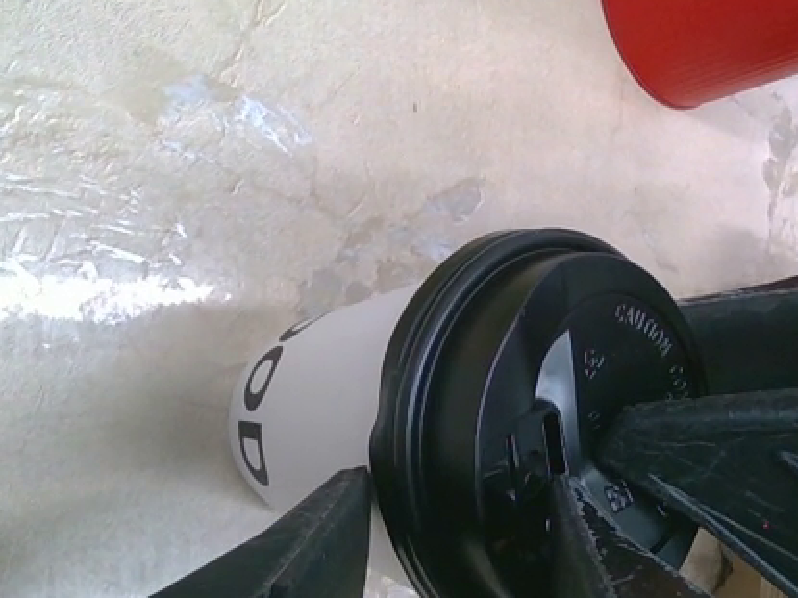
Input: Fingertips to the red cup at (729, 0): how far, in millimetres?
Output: 257
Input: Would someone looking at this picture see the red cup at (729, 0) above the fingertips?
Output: yes
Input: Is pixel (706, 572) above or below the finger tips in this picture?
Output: below
